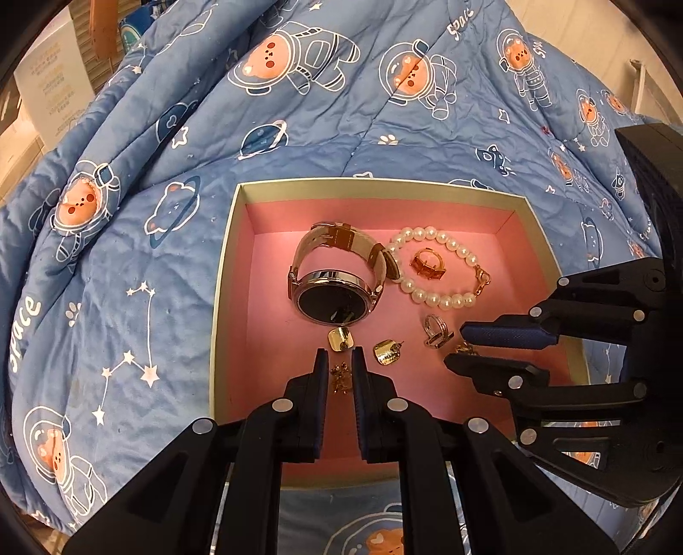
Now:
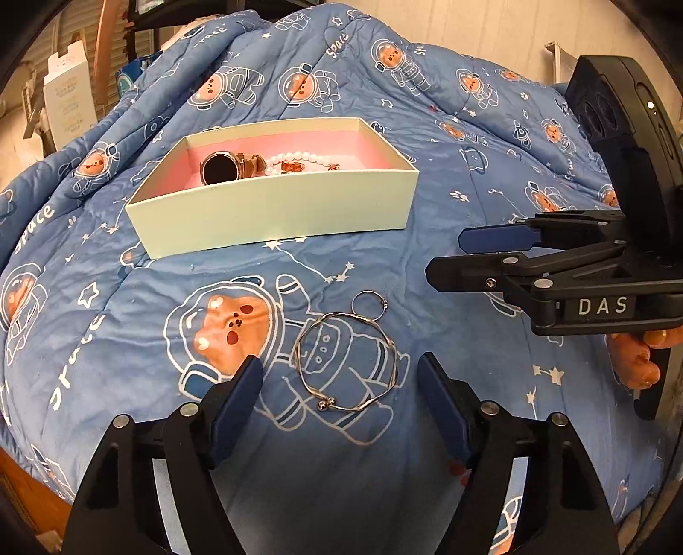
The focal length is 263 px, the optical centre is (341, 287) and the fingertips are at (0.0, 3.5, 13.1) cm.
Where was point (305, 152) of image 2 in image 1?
[440, 231]
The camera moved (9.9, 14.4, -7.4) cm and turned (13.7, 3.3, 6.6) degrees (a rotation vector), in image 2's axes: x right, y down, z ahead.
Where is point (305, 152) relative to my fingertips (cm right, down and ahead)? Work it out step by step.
In image 1: (440, 231)
Lens distortion: too large to triangulate
Depth by eye: about 26.0 cm
Right of the camera: about -4.0 cm
Down from the camera: about -14.9 cm
From the fingertips = (right, down, depth) - fingertips = (-4.0, -14.9, 26.0) - (0.0, 3.5, 13.1) = (-4.0, -18.4, 12.9) cm
Between the fingers? no
